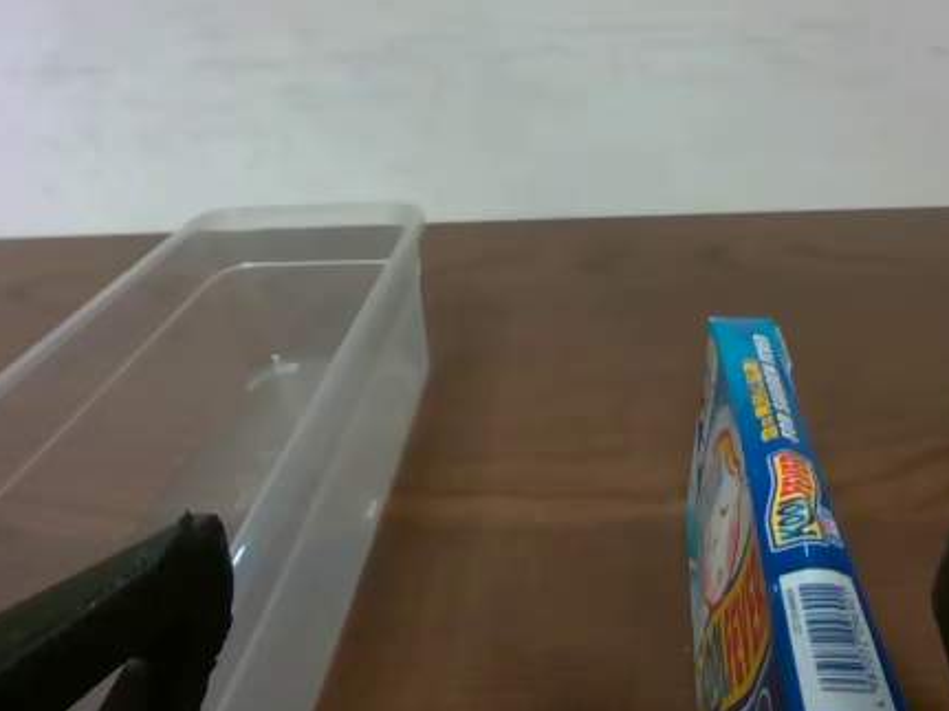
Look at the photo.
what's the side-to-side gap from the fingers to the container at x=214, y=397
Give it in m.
0.200 left
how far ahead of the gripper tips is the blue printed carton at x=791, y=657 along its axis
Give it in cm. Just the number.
3.5
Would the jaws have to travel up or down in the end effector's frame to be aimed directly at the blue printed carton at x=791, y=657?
down
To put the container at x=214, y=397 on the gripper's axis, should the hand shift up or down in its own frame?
down
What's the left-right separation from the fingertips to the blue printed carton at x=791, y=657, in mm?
44 right
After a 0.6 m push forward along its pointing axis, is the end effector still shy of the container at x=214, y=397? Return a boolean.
False
